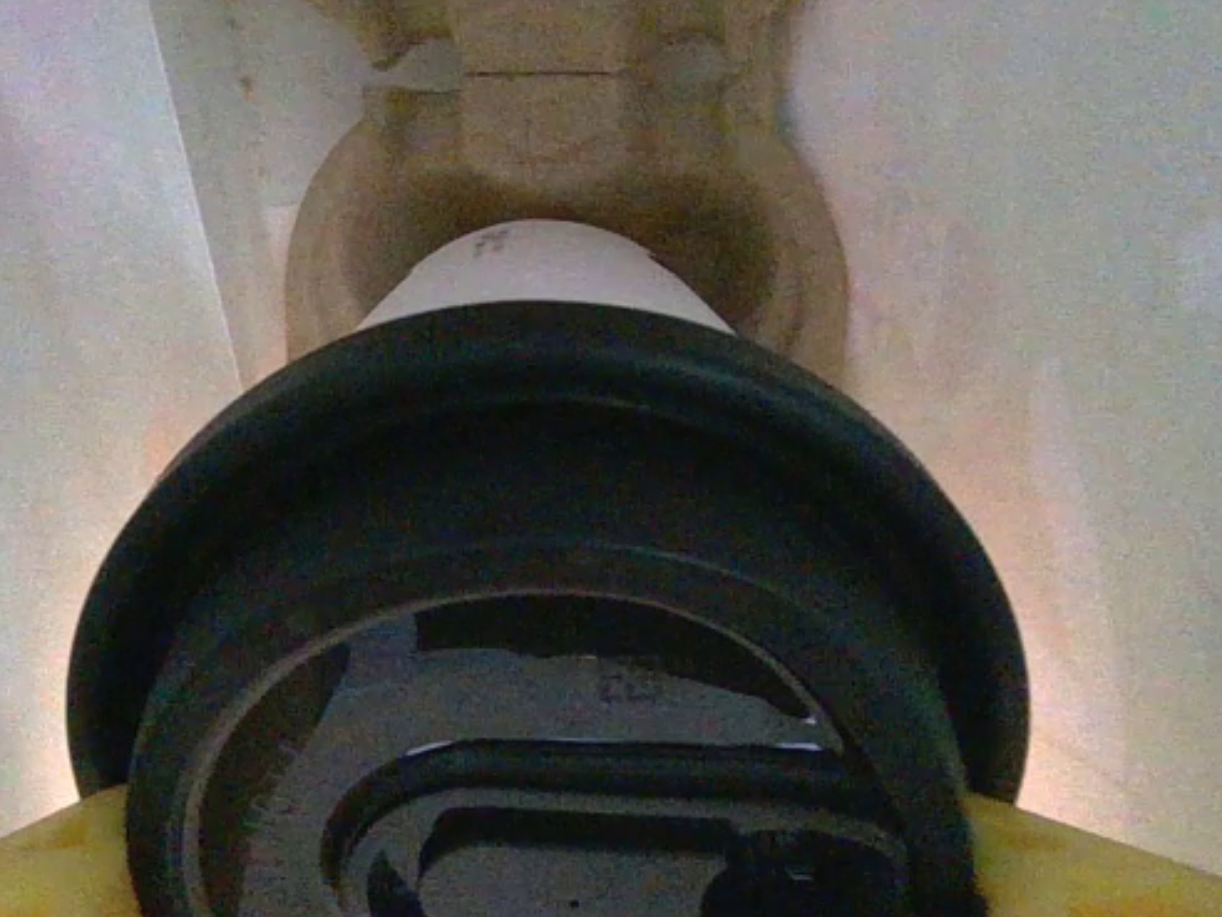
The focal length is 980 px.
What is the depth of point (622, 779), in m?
0.074
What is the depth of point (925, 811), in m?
0.074
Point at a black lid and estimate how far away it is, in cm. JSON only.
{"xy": [567, 667], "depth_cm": 7.2}
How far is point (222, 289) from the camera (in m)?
0.208
